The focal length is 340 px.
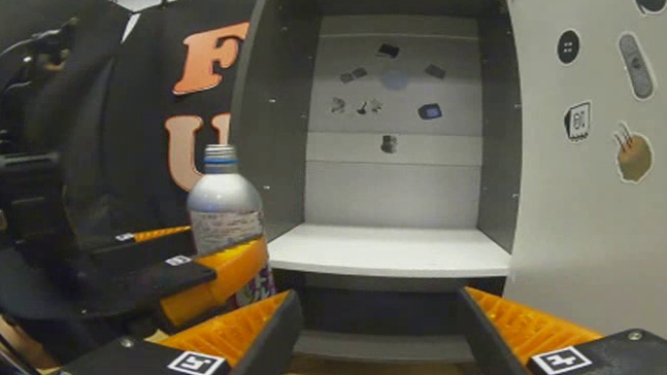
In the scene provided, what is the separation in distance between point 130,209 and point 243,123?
856 mm

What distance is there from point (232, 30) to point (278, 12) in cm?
55.3

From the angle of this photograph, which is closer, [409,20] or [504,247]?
[504,247]

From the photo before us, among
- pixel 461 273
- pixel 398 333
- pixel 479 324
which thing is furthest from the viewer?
pixel 398 333

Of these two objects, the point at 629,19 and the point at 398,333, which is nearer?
the point at 629,19

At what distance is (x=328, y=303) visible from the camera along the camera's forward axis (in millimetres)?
722

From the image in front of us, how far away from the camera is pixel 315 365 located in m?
0.63

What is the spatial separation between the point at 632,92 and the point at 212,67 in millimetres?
1041

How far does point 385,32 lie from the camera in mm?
705

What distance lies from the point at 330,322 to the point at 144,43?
1.21 m

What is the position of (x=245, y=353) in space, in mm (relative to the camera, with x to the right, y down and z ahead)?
(-30, 62, 92)

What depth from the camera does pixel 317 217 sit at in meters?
0.74

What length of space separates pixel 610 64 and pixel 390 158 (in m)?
0.55

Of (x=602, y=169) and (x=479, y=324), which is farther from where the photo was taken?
(x=602, y=169)

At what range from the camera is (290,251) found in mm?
501

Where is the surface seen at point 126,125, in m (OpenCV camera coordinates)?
(-0.754, -0.235, 0.983)

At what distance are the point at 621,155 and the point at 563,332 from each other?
177mm

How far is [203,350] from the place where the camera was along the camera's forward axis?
0.301 feet

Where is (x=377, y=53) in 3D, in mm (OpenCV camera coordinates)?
(98, -362, 709)

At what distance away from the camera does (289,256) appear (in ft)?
1.57

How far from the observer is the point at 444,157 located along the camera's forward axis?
68.3 cm

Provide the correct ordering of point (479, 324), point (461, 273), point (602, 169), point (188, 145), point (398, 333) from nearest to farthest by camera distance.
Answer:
1. point (479, 324)
2. point (602, 169)
3. point (461, 273)
4. point (398, 333)
5. point (188, 145)

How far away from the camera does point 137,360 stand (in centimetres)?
7.1
